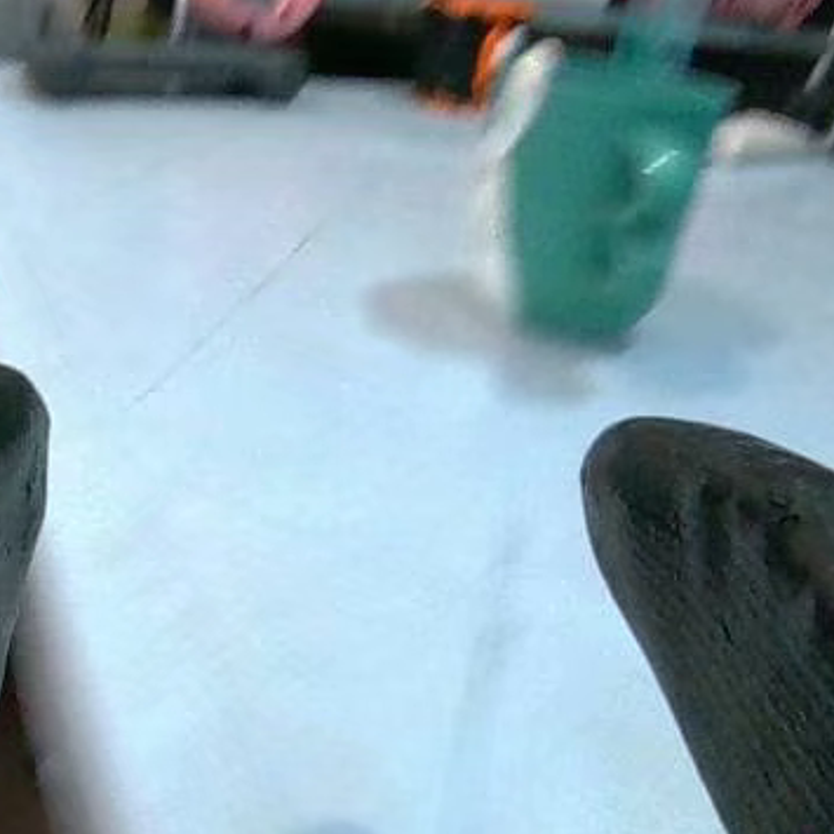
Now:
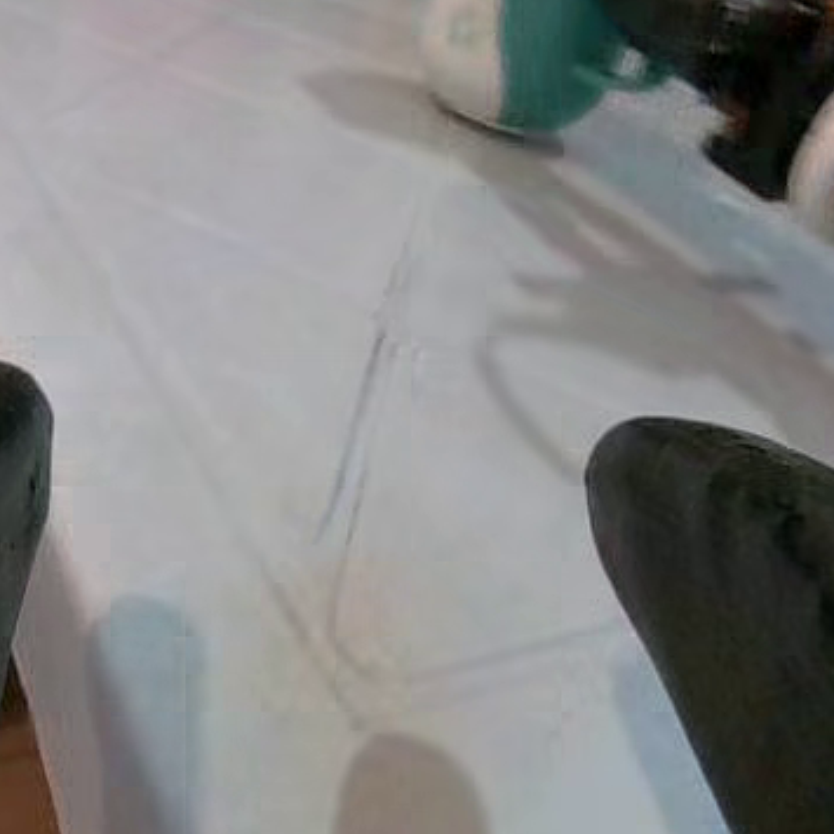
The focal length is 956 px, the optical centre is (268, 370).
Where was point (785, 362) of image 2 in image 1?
out of view
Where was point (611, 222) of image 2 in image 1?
hidden
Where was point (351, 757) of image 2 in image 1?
out of view
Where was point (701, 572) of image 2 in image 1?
on the gripper
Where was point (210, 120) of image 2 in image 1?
[292, 368]
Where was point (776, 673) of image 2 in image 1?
on the gripper
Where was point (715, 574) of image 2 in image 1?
on the gripper
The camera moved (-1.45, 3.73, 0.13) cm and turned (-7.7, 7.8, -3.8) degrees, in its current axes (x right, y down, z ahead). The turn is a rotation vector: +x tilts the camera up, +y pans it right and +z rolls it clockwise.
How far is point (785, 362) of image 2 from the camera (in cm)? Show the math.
Match in image 1: out of view, so can't triangulate
Estimated depth ≈ 27.0 cm
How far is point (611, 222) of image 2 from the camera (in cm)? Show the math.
Match in image 1: hidden, so can't triangulate
Estimated depth ≈ 32.8 cm
